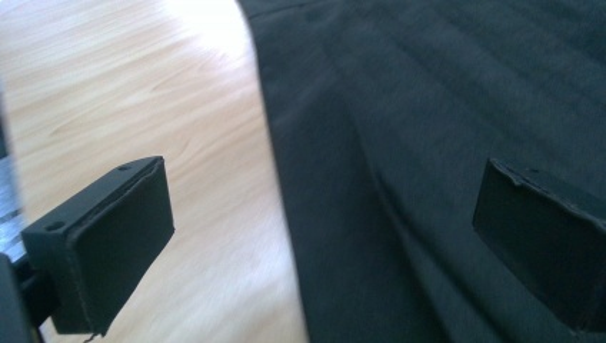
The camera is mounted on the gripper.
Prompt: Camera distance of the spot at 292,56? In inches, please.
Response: 9.8 in.

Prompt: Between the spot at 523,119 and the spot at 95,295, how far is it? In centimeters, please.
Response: It comes to 24.6 cm.

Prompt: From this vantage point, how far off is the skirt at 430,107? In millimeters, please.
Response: The skirt at 430,107 sits about 215 mm away.

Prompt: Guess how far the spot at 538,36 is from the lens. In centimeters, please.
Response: Roughly 23.7 cm.

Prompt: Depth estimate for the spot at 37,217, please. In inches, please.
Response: Approximately 7.6 in.

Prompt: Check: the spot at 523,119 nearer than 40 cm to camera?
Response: Yes

